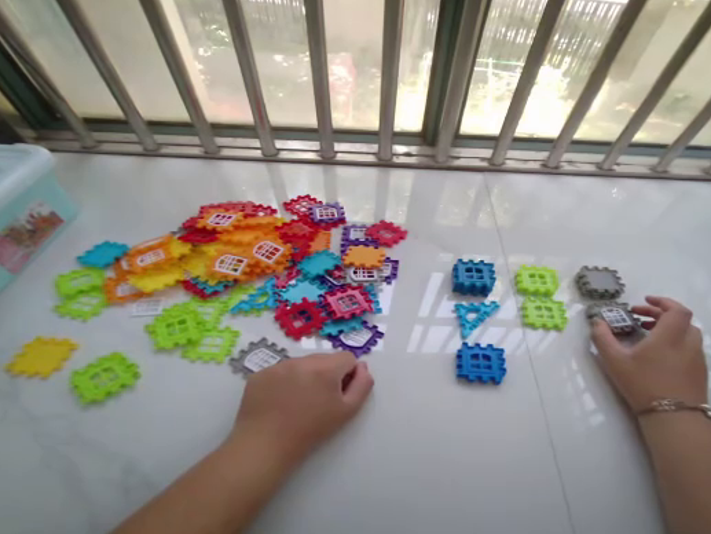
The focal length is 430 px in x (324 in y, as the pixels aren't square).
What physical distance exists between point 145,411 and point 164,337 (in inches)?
3.80

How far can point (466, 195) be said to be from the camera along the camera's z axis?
33.62 inches

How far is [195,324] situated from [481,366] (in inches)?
12.69

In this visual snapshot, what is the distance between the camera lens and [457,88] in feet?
1.926

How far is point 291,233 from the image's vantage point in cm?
59.4

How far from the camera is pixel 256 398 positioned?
0.401 m

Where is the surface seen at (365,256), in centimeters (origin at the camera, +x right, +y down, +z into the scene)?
(1.6, -1.9, 55.5)

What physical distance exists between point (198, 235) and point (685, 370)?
59.2 centimetres

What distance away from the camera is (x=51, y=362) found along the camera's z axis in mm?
493

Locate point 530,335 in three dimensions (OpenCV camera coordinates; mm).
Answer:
(208, 107, 491)

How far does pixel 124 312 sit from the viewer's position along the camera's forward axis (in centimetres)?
53.5

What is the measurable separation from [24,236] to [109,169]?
0.283m

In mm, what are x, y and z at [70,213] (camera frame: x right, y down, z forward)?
(-402, -104, 653)

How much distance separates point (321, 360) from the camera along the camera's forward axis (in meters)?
0.422

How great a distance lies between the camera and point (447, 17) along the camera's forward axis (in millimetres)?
554

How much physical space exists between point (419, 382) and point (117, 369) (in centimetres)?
31.3

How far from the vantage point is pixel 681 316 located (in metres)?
0.411
